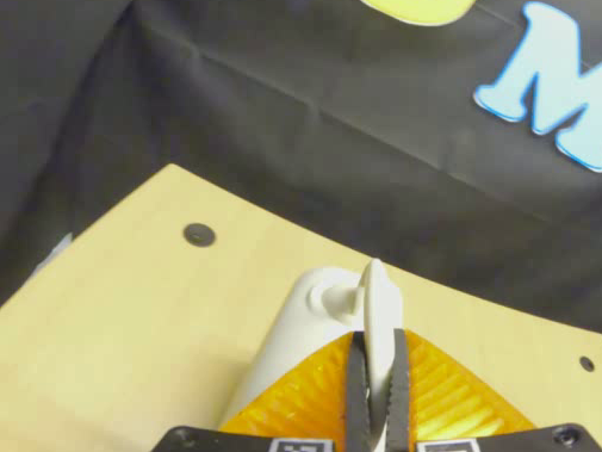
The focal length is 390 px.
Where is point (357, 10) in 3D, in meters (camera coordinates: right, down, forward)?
(0.109, -0.560, 0.740)

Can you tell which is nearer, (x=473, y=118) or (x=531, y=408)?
(x=531, y=408)

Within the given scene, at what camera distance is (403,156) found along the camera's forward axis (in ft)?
2.915

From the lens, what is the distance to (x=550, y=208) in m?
0.838

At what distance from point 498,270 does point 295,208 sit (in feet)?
2.002

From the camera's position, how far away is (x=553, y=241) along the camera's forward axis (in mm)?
881

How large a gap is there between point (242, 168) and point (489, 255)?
0.734 metres

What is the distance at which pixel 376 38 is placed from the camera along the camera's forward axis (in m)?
0.763

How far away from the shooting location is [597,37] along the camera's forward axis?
583 mm

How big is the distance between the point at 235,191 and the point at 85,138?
2.089 feet

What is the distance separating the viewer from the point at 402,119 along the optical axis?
0.845 meters

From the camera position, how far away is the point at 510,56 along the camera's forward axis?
0.687 meters

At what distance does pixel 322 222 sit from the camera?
1.043m

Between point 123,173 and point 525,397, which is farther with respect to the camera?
point 123,173

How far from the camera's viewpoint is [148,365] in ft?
1.503

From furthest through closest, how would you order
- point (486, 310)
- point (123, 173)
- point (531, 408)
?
point (123, 173)
point (486, 310)
point (531, 408)

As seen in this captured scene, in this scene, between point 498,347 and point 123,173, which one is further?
point 123,173

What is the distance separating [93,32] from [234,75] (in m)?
0.480

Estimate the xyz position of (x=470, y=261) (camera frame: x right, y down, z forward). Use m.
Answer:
(0.462, 0.125, 0.983)

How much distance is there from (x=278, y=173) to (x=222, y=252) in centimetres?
40.8

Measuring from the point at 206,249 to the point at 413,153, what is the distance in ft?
1.795

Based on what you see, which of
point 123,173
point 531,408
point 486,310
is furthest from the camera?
point 123,173

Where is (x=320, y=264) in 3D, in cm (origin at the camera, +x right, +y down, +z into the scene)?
(3.5, 8.3, 72.6)
